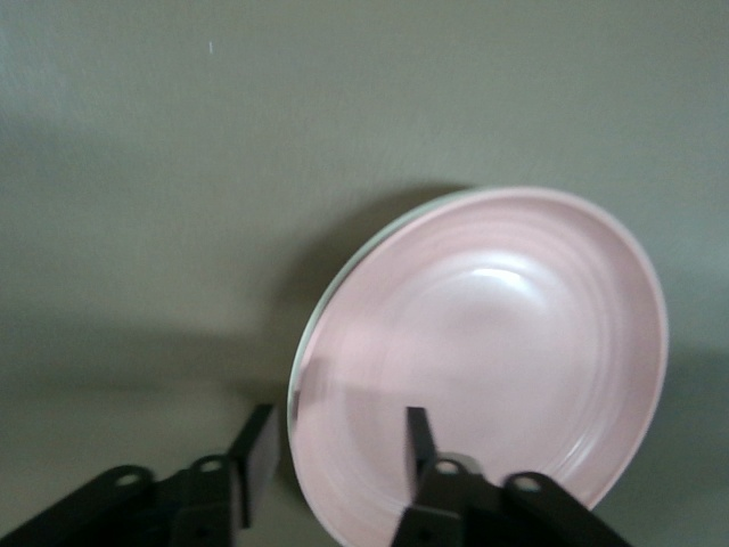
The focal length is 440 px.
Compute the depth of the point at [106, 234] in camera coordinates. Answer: Maybe 17.7cm.
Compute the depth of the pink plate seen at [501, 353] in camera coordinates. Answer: Maybe 22.7cm.
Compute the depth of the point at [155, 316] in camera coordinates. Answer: Maybe 18.9cm.
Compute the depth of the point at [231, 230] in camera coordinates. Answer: Maybe 19.0cm.
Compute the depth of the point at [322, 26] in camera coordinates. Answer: Maybe 18.3cm.
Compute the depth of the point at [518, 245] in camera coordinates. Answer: Maybe 21.1cm.
